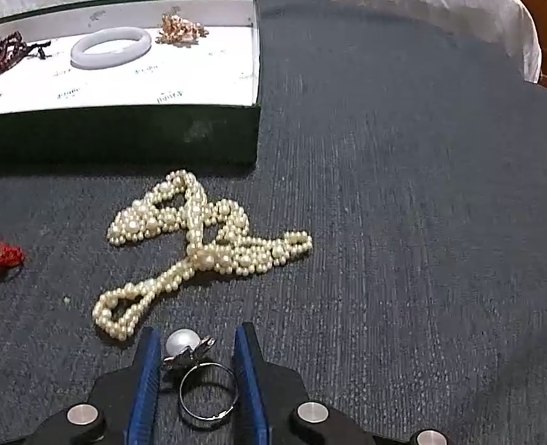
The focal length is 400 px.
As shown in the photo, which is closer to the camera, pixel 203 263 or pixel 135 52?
pixel 203 263

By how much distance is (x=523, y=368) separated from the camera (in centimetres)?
13.1

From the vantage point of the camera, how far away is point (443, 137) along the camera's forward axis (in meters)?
0.235

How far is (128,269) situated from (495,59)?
0.490m

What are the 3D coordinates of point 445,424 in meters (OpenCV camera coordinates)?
(0.064, 0.068, 0.116)

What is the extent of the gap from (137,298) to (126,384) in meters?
0.059

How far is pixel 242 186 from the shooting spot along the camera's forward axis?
7.30 inches

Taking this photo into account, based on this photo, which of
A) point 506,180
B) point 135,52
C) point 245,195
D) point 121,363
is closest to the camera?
point 121,363

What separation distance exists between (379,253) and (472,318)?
0.163 ft

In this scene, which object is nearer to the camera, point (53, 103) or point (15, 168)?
point (15, 168)

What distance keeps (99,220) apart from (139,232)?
0.92 inches

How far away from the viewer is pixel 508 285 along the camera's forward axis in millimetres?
159

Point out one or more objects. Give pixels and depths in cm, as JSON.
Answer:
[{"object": "smooth pearl", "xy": [199, 376], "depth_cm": 12.2}]

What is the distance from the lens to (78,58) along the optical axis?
26.3cm

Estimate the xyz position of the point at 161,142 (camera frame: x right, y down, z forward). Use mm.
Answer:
(-52, -39, 180)

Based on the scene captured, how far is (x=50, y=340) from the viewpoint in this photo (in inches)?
4.83

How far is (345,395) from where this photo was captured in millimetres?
122

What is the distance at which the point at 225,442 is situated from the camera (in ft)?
0.354
